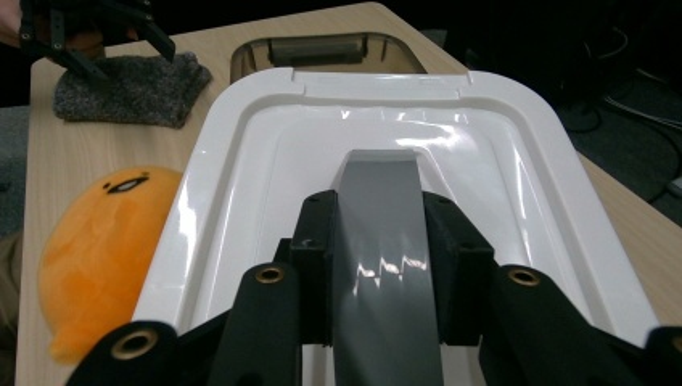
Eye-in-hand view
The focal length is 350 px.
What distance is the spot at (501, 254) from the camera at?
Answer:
121 mm.
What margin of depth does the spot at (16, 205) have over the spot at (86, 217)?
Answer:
936 mm.
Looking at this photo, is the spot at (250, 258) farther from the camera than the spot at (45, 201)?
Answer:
No.
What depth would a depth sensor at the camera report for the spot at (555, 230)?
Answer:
124 mm.
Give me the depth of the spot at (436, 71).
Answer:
550 mm.
